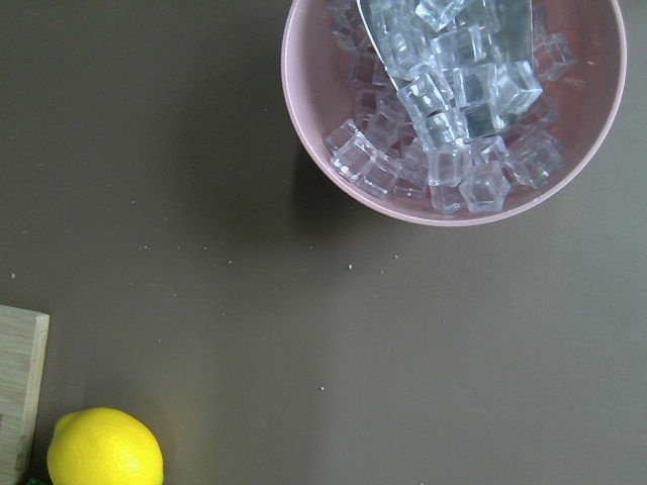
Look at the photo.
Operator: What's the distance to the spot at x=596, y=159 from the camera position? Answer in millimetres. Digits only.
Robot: 361
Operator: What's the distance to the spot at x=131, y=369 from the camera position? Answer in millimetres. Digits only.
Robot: 395
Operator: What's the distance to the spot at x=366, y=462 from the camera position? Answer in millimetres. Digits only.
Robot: 373
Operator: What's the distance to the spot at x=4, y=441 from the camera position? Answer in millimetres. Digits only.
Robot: 387
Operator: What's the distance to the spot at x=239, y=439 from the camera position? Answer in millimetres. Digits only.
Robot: 384
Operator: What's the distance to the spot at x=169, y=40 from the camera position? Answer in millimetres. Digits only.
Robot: 399
